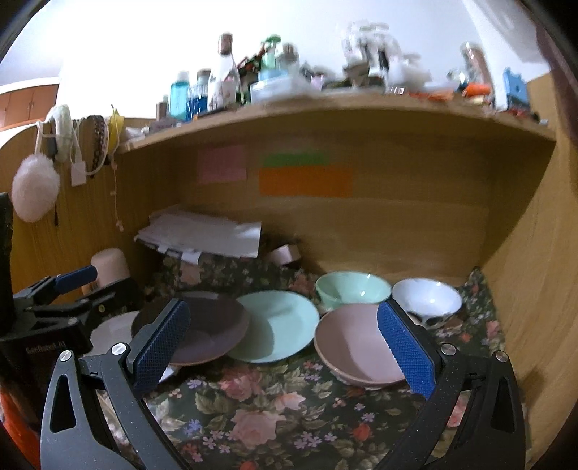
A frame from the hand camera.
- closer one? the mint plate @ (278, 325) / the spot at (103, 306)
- The spot at (103, 306)
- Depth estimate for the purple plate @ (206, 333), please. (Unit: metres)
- 0.333m
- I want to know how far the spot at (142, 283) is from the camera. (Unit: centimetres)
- 46.6cm
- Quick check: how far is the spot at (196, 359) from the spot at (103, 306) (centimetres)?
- 14.2cm
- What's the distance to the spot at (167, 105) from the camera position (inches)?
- 13.4in
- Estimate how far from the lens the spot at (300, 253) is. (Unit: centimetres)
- 51.4cm
